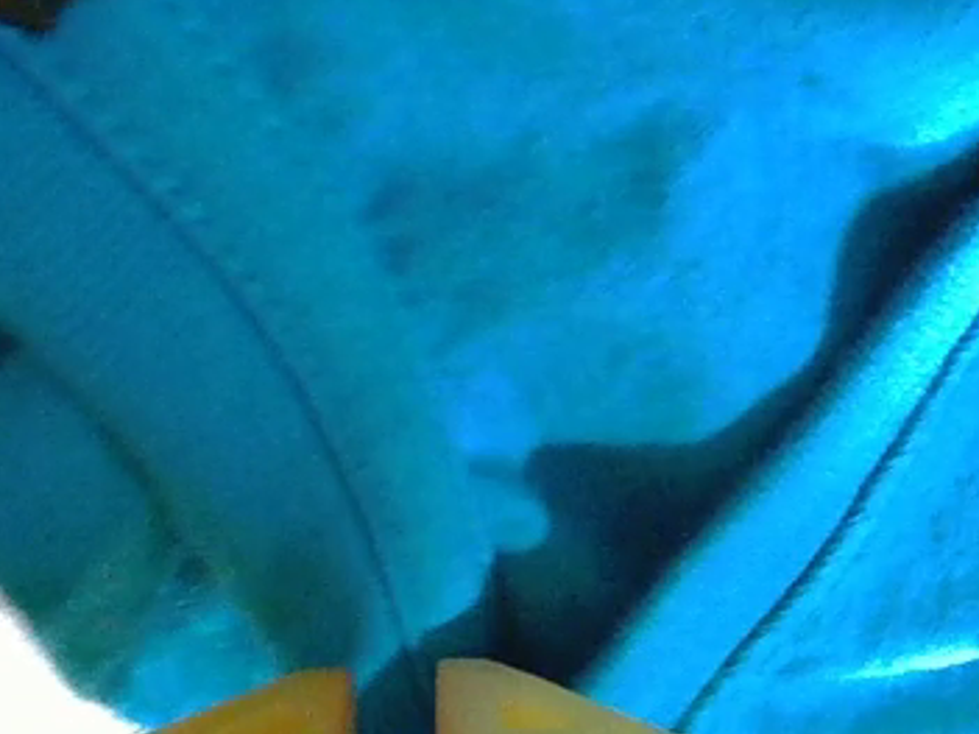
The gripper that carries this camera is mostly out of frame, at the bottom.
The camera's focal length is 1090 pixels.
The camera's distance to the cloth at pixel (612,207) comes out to 81mm.
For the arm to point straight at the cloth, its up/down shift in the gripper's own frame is 44mm up.
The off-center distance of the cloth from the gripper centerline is 16mm right.
